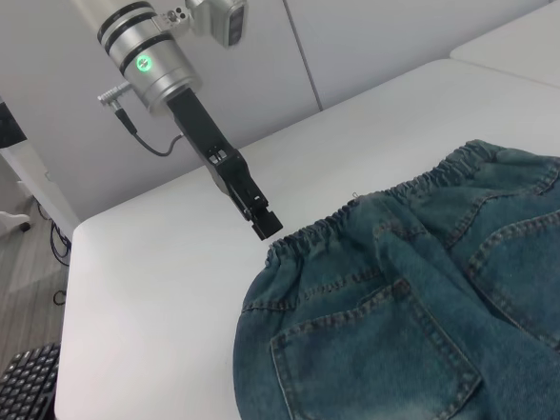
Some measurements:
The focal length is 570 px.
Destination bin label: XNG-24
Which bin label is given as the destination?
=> The destination bin label is XNG-24.
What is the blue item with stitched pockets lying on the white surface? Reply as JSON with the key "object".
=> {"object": "denim garment"}
Please tell me the depth of point (467, 151) as seen from the camera. Use cm. Use a full sentence.
=> Point (467, 151) has a depth from the camera of 55.4 cm.
How far back from the lens is point (0, 288)? Use cm. Use a full sentence.
=> The z-distance from the camera to point (0, 288) is 223.4 cm.
What distance separates the waistband at (349, 221) from the camera? Use cm. Use a full sentence.
=> The waistband at (349, 221) has a depth from the camera of 52.1 cm.
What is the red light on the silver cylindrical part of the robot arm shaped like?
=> The light on the silver part is green, not red, and it looks round.
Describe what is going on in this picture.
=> A robot arm with a slim black gripper is held over a white table beside a blue denim garment with an elasticated waist.
